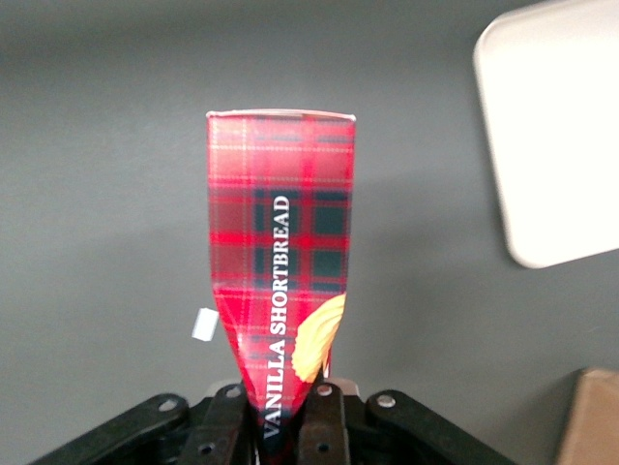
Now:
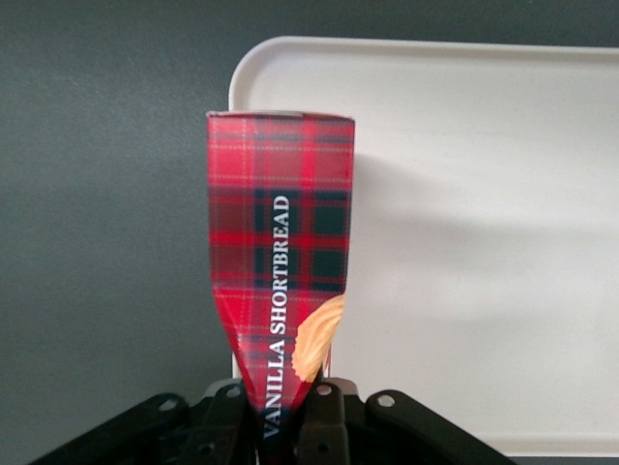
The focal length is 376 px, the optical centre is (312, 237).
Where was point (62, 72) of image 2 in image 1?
[376, 71]
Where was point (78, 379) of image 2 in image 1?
[412, 254]
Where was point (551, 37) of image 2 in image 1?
out of view
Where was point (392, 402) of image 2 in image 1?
on the gripper
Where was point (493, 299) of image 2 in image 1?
out of view
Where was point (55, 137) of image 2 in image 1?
[377, 109]
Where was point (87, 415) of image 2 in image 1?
[421, 276]
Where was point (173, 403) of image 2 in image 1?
on the gripper
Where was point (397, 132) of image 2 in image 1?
[575, 46]
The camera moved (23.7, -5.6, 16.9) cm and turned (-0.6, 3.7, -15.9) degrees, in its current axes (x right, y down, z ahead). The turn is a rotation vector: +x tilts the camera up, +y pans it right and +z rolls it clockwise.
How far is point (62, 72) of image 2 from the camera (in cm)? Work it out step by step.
Match in image 1: (376, 71)
Lens distortion: small
Corrected for the turn = (376, 71) rotated by (0.6, -3.7, 15.9) degrees = (395, 89)
Parallax in x = 395 - 62 = 333 px
Pixels from centre = 395 - 312 = 83 px
Depth = (focal length · move right - pixels from centre · move ahead) / parallax = (376 · 23.7 - 83 · 16.9) / 333 = (8911.2 - 1402.7) / 333 = 7508.5 / 333 = 22.5 cm
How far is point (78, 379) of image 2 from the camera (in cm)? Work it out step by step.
Match in image 1: (412, 254)
Lens distortion: small
Corrected for the turn = (412, 254) rotated by (0.6, -3.7, 15.9) degrees = (379, 273)
Parallax in x = 379 - 78 = 301 px
Pixels from centre = 379 - 312 = 67 px
Depth = (focal length · move right - pixels from centre · move ahead) / parallax = (376 · 23.7 - 67 · 16.9) / 301 = (8911.2 - 1132.3) / 301 = 7778.9 / 301 = 25.8 cm
